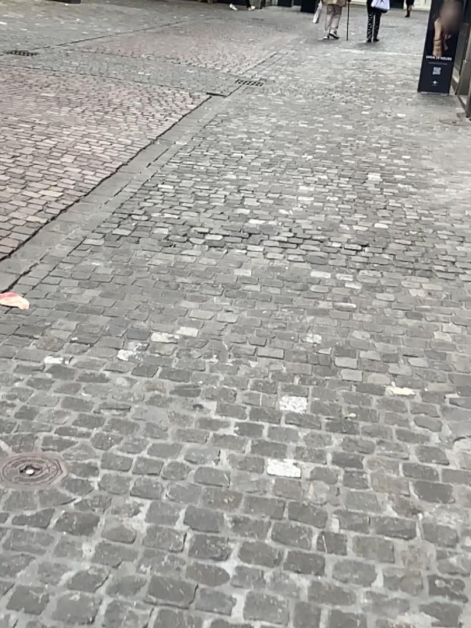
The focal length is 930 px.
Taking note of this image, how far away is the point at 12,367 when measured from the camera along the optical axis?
10.1ft

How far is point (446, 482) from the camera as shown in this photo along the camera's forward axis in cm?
266

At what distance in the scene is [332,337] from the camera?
364 cm

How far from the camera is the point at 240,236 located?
4791mm

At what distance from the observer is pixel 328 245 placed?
475cm

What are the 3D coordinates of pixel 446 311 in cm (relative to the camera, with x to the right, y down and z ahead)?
(89, -2, 401)

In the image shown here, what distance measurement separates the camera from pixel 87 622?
77.7 inches

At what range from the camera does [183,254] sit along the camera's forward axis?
4465 millimetres

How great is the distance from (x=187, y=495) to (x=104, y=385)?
27.3 inches

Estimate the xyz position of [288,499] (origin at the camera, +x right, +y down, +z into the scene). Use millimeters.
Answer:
(138, 481, 2485)

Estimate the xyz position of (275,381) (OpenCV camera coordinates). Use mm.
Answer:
(135, 226, 3204)

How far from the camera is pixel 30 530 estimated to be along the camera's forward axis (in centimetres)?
224

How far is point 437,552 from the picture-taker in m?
2.33
